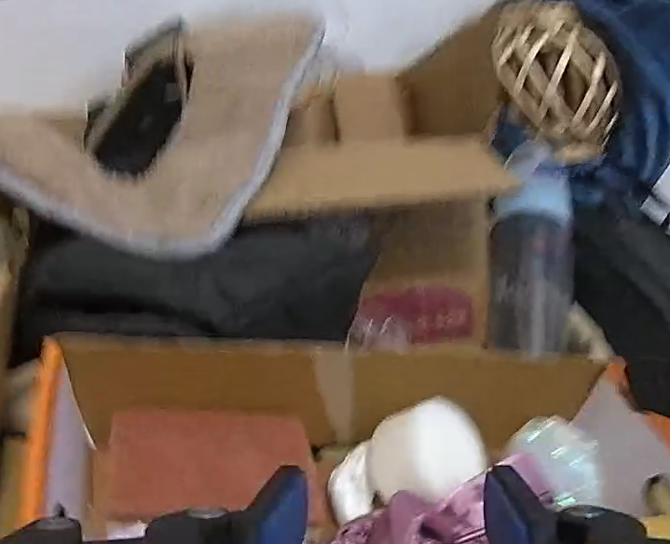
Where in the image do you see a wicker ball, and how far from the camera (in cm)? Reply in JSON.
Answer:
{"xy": [555, 73], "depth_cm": 75.7}

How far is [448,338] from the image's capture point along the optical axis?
55.1 centimetres

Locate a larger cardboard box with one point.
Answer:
[406, 208]

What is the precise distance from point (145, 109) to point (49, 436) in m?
0.42

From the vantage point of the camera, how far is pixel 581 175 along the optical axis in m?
0.80

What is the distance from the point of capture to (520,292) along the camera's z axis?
55.5 centimetres

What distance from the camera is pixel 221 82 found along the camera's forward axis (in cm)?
53.5

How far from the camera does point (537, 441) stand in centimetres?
34.1

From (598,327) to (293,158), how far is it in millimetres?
283

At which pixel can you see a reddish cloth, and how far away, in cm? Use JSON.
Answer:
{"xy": [206, 455], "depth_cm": 31.7}

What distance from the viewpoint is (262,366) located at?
1.131ft

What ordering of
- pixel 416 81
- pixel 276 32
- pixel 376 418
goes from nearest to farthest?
pixel 376 418
pixel 276 32
pixel 416 81

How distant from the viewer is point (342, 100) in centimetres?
75.4

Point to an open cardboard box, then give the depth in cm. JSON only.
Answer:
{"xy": [313, 380], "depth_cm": 35.5}

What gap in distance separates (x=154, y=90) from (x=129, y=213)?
225 millimetres

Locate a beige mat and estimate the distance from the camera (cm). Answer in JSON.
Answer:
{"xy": [183, 152], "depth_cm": 48.6}

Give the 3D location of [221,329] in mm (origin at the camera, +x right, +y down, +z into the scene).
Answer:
(-62, 30, 373)

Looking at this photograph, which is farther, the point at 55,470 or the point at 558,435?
the point at 558,435

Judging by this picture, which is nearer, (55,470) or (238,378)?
(55,470)

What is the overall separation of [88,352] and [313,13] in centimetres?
59.4

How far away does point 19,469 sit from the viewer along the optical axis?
12.54 inches

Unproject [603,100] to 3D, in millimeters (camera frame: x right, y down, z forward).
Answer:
(320, -212, 780)
